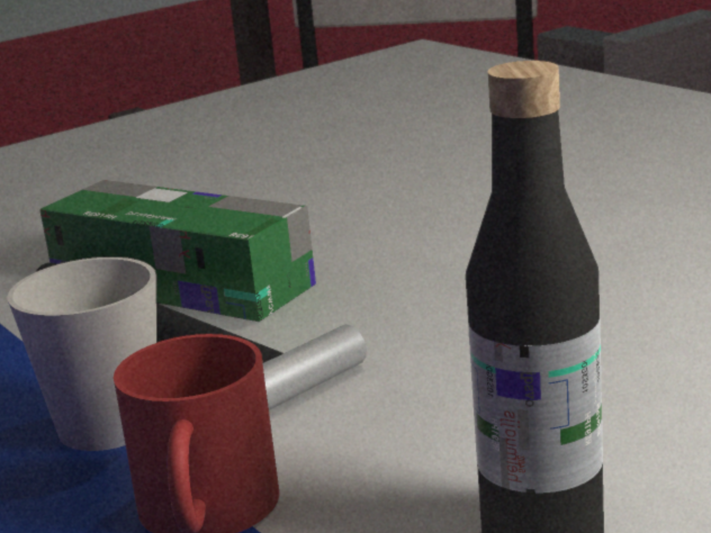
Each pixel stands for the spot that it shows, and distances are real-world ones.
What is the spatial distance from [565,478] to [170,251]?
1.360 feet

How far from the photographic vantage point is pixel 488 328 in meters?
0.582

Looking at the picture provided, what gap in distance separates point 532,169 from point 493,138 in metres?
0.022

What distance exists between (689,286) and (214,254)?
32.7 centimetres

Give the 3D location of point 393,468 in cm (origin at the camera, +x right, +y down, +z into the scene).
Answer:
(2.0, 11.0, 71.2)

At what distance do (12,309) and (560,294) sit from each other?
326mm

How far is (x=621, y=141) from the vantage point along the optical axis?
3.998 feet

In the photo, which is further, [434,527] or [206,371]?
[206,371]

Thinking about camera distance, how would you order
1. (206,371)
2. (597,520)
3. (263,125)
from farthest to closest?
(263,125) > (206,371) > (597,520)

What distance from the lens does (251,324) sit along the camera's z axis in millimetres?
908

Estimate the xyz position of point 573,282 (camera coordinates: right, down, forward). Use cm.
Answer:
(9.4, 0.7, 56.9)

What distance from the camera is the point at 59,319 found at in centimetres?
71.6

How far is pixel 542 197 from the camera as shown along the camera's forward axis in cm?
56.4

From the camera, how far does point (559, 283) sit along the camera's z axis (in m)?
0.567

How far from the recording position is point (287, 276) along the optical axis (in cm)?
93.1

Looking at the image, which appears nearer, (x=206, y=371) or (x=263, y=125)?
(x=206, y=371)

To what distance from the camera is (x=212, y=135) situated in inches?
53.61

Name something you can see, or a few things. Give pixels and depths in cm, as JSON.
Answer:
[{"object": "cup", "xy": [84, 340], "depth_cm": 72.3}, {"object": "box", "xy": [190, 244], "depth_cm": 91.7}, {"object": "mug", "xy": [198, 436], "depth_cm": 64.1}, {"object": "bottle", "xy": [534, 337], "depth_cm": 57.3}]
